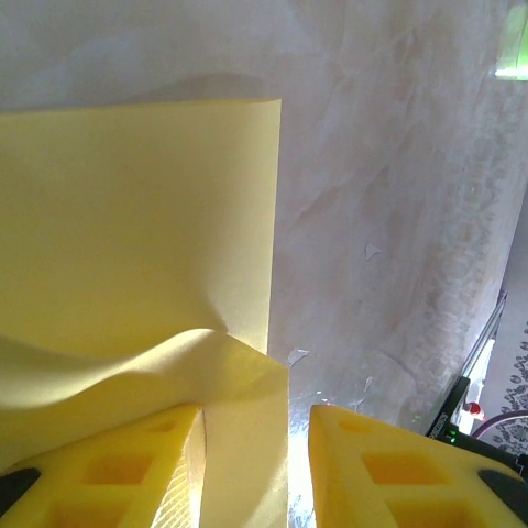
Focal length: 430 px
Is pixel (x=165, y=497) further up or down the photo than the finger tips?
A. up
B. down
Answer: B
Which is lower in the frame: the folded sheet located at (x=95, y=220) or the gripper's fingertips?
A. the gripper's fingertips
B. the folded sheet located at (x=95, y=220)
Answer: A
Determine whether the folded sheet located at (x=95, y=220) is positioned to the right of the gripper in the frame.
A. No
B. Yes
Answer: A
